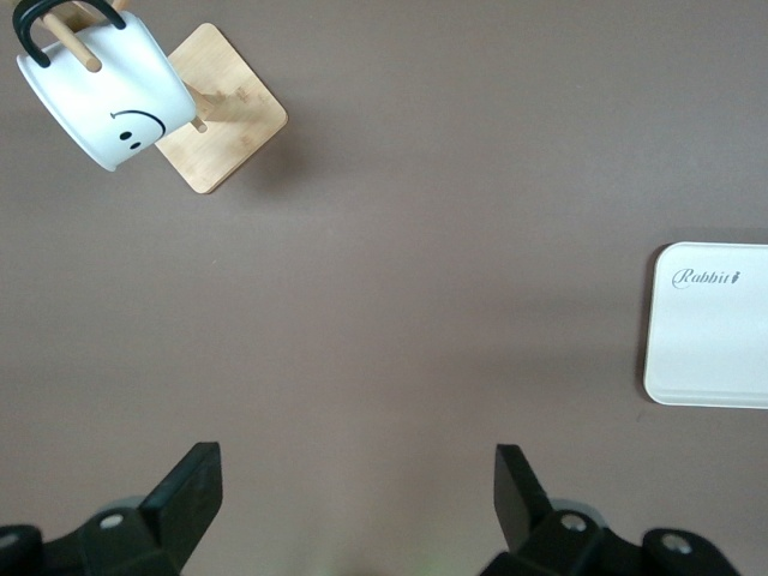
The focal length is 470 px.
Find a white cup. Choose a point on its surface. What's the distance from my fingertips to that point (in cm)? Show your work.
Where the fingertips would meet: pixel (358, 468), depth ≈ 16.4 cm
White cup: pixel (115, 111), depth ≈ 33.4 cm
Forward = object depth − fingertip depth = 33.4 − 16.4 = 17.0 cm
Right of the fingertips ≈ -18.7 cm
Down from the fingertips ≈ -19.4 cm
Total distance = √(forward² + right² + down²) = √(17.0² + (-18.7)² + (-19.4)²) = 31.9 cm
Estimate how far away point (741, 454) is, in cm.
64.1
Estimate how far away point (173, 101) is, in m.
0.351
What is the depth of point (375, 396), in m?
0.650
